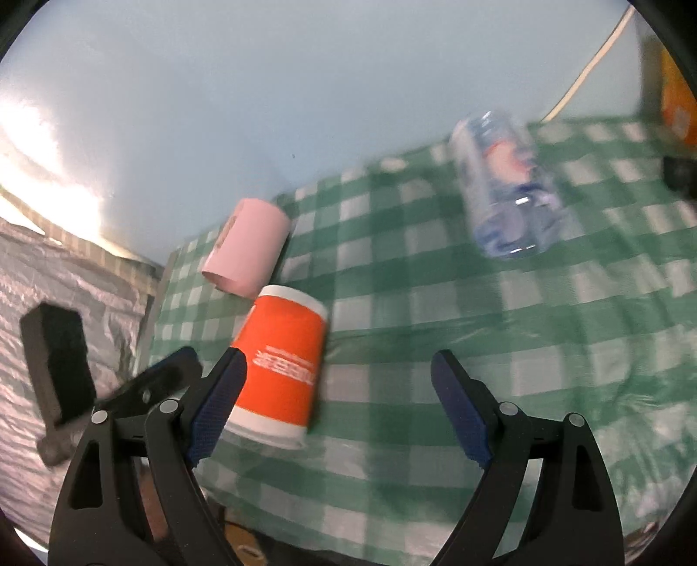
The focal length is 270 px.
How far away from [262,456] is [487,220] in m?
0.263

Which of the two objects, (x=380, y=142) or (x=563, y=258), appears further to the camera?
(x=380, y=142)

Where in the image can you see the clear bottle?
(505, 196)

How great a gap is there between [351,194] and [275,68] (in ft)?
0.547

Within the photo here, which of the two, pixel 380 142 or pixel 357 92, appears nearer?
pixel 357 92

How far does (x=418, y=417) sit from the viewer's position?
162 millimetres

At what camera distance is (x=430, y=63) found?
0.180m

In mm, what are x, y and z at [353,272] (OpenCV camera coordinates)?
(13, -10, 245)

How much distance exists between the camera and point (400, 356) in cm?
18.9

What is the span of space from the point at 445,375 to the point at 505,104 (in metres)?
0.280

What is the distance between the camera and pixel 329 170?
326 mm

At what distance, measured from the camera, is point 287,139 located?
0.939ft

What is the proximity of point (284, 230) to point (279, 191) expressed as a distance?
0.106m

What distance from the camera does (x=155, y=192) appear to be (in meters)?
0.372

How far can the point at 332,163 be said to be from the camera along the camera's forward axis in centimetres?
31.6

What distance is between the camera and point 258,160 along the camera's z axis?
0.318 m

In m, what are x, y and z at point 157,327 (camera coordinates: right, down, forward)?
(-0.347, 0.084, 0.428)

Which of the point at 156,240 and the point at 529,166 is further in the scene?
the point at 156,240
